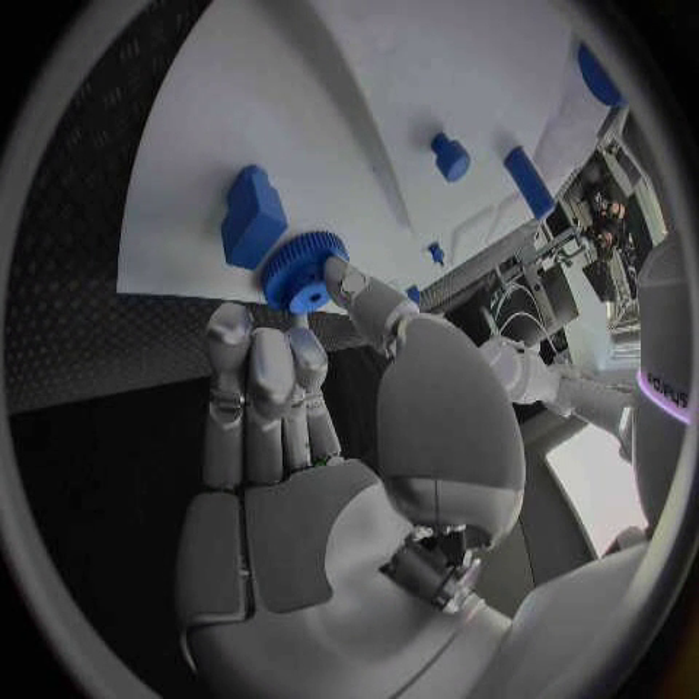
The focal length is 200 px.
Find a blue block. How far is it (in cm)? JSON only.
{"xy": [255, 219], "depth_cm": 4.9}
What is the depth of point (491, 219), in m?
0.171
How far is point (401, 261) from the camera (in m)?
0.194
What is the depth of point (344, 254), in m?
0.116
